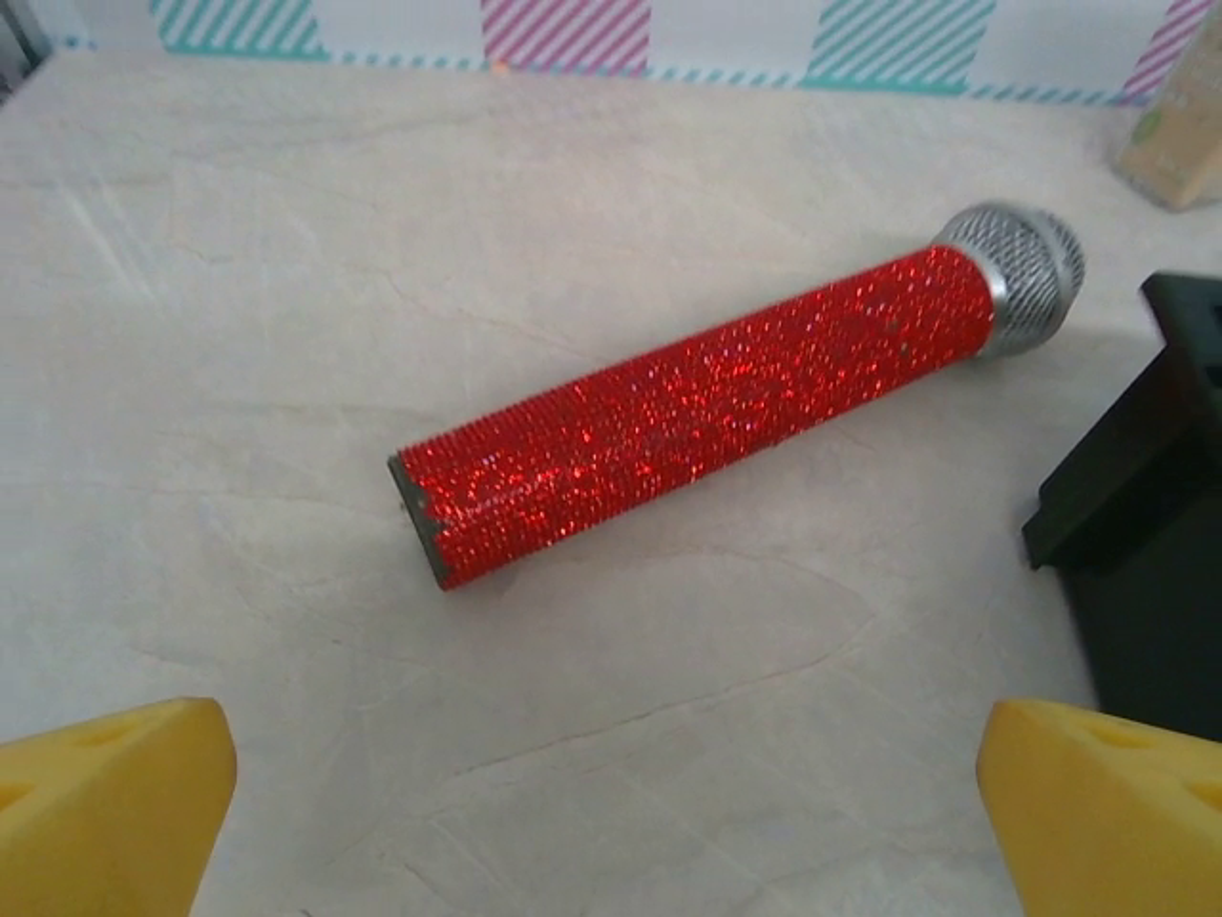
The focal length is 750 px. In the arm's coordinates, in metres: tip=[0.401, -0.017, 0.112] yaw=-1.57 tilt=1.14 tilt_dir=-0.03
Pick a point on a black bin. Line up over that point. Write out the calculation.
Black bin: at (1154, 516)
Going straight down, the gripper lands at: (582, 886)
Gap right in the picture ≈ 0.131 m
Gap up in the picture ≈ 0.067 m
Picture right, in the arm's axes = (cos(yaw), sin(yaw)) = (cos(-1.57), sin(-1.57)) = (0.001, -1.000)
Picture up, in the arm's axes = (-sin(yaw), cos(yaw)) = (1.000, 0.001)
Move = gap right · picture right + gap up · picture up = 0.131 · (0.001, -1.000) + 0.067 · (1.000, 0.001) = (0.067, -0.131) m
Target = tip + move = (0.401, -0.017) + (0.067, -0.131) = (0.468, -0.148) m
Length of the move = √(0.067² + (-0.131)²) = 0.147 m
Lined up to begin with (within 0.02 m)? 0.147 ≥ 0.02, so no
